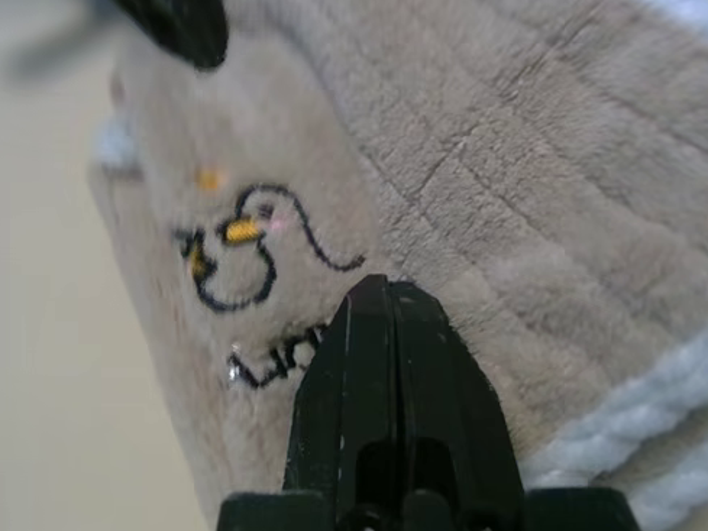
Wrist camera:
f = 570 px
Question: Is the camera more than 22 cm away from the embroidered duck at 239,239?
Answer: No.

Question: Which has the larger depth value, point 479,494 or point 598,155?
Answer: Point 598,155.

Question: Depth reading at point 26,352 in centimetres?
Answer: About 12.4 cm.

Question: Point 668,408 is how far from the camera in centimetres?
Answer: About 10.4 cm.

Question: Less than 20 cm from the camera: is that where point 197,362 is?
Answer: Yes.

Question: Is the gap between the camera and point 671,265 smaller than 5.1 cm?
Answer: No.

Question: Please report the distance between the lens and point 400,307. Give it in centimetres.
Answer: About 10.7 cm.

